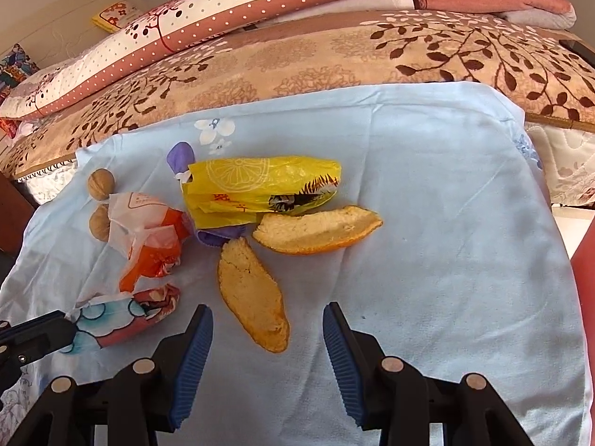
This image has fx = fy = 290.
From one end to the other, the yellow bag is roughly 9.2 centimeters.
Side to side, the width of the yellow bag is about 3.1 centimeters.
